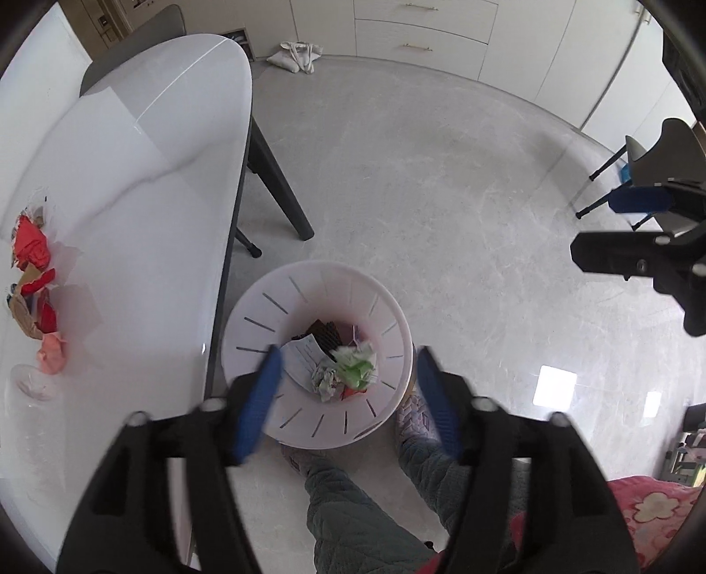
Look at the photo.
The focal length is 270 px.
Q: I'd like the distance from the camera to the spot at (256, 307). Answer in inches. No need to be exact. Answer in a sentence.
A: The estimated depth of the spot at (256, 307) from the camera is 15 in.
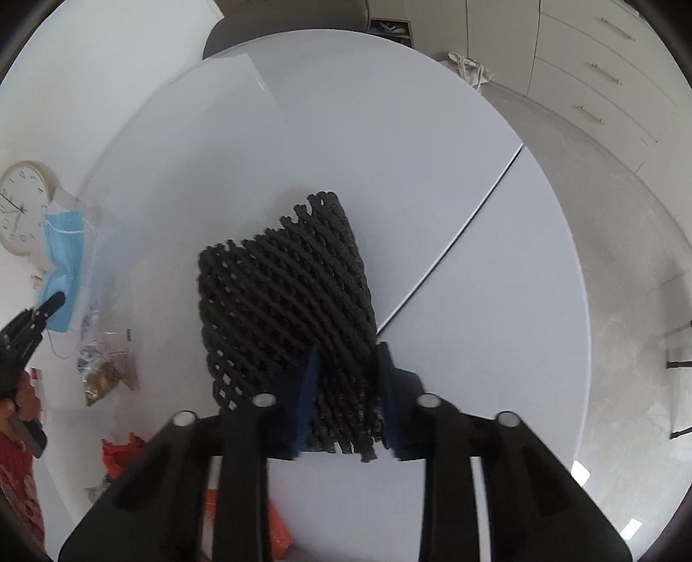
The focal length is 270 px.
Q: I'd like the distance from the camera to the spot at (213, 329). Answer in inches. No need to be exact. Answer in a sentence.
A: The estimated depth of the spot at (213, 329) from the camera is 5 in.
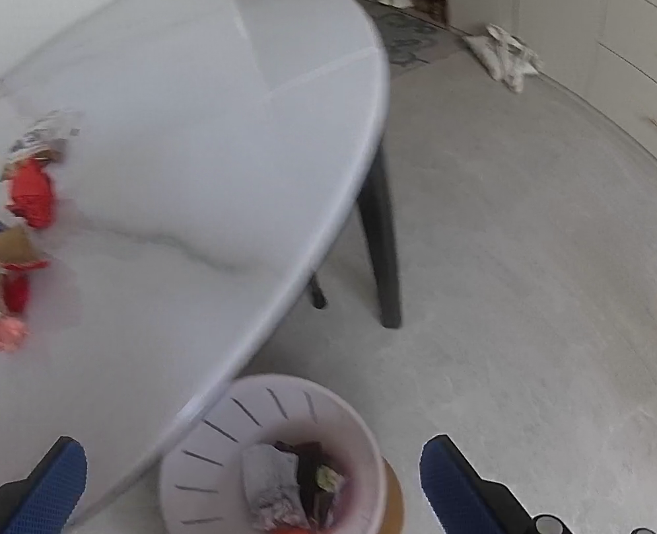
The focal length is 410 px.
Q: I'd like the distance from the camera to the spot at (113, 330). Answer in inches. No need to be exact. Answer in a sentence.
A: The estimated depth of the spot at (113, 330) from the camera is 10 in.
